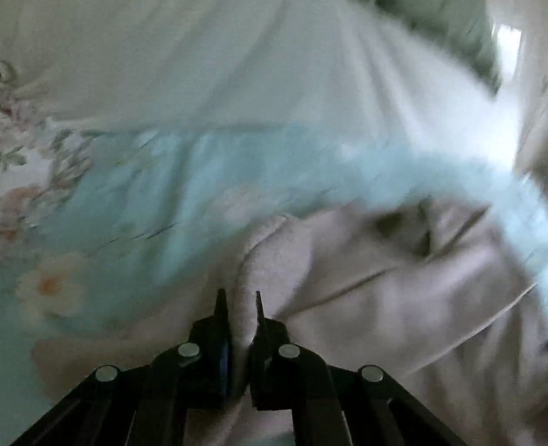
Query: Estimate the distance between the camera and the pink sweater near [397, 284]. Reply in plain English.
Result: Its depth is about 29.1 centimetres.
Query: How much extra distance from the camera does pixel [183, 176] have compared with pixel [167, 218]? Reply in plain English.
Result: Approximately 4.9 centimetres.
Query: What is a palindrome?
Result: A palindrome is a word or phrase that reads the same forwards and backwards.
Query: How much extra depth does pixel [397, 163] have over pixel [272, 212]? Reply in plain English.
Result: Estimated 15.4 centimetres.
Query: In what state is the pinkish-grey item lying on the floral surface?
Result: Rumpled and creased
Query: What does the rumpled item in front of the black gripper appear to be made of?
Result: It appears to be made of soft fabric.
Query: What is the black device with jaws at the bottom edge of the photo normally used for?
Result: It is normally used for gripping and picking up objects.
